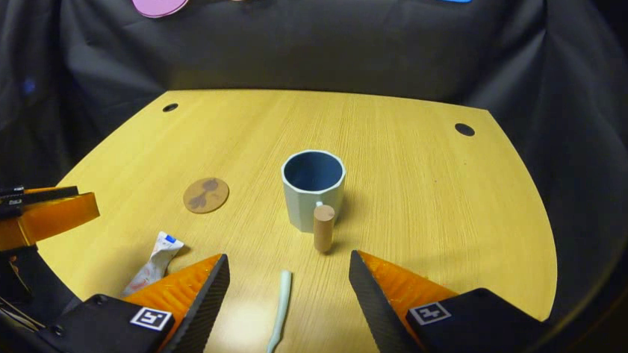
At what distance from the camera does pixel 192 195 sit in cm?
37.7

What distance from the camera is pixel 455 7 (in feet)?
1.266

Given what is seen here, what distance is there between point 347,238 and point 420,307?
0.236 metres

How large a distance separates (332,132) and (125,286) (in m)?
0.508

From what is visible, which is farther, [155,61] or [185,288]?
[155,61]

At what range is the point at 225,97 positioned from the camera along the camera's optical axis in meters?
0.662

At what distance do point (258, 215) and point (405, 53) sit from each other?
1.892 feet

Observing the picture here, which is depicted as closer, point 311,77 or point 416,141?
point 416,141

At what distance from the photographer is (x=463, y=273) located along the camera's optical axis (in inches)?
9.90

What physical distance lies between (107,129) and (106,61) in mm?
370

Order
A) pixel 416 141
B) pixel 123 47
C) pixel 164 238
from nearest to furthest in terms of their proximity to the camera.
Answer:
pixel 164 238
pixel 416 141
pixel 123 47

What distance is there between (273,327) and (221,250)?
0.473 feet

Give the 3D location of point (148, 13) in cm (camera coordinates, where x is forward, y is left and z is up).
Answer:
(46.2, 53.6, 60.7)

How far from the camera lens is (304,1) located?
0.464m

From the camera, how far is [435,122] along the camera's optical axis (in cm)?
51.6

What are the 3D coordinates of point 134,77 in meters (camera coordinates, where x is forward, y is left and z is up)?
(0.658, 0.696, 0.427)

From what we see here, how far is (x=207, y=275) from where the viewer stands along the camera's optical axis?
11.2 cm

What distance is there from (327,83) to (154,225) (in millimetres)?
597

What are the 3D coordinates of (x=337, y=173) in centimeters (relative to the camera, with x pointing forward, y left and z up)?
(30.0, -2.9, 0.4)

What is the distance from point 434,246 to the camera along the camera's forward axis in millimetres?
289

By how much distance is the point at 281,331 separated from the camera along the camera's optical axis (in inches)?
8.58

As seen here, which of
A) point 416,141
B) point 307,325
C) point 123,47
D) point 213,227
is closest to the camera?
point 307,325

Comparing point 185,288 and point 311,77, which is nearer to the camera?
point 185,288
